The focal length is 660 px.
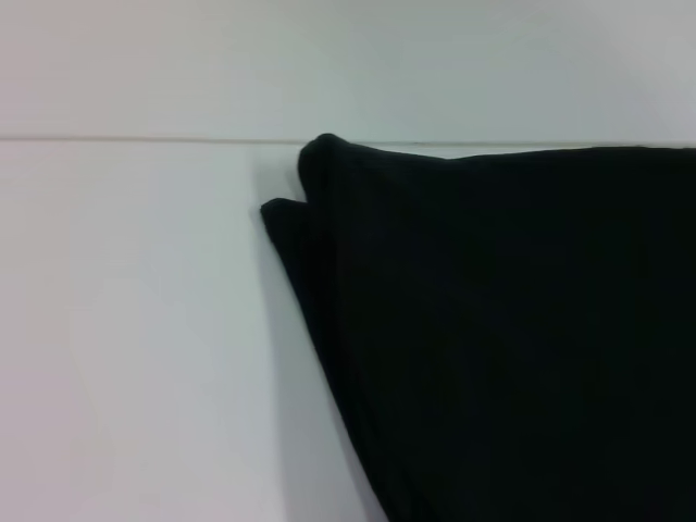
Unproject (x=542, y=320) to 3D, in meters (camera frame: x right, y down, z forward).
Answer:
(0.090, 0.025, 0.299)

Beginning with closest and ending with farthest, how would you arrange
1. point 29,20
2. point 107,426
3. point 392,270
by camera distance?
point 107,426 < point 392,270 < point 29,20

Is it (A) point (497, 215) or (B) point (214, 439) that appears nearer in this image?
(B) point (214, 439)

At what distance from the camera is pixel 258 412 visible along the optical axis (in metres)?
0.241

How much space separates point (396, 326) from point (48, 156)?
0.173 meters

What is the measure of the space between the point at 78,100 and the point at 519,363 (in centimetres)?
24.3

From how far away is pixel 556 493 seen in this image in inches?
9.47

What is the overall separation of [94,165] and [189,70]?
98mm

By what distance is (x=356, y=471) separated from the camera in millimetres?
236

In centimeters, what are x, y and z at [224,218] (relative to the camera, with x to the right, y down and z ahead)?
(-5.3, -2.2, 30.4)

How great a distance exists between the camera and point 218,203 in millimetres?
309

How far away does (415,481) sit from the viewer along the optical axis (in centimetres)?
23.0

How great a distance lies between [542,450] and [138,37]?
30.5cm

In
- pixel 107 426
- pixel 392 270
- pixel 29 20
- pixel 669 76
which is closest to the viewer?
pixel 107 426

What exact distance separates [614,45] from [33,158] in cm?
47.3

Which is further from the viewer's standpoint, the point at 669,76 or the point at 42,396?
the point at 669,76

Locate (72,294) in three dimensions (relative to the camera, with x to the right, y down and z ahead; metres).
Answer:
(-0.102, 0.011, 0.254)

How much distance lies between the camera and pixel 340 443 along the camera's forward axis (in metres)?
0.242

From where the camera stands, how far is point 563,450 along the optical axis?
0.252 m

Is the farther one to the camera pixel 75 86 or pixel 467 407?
pixel 75 86

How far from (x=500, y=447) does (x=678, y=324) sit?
13.9 centimetres

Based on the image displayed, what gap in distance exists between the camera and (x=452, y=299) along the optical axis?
28.1 centimetres

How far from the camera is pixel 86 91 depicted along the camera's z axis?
0.336 metres
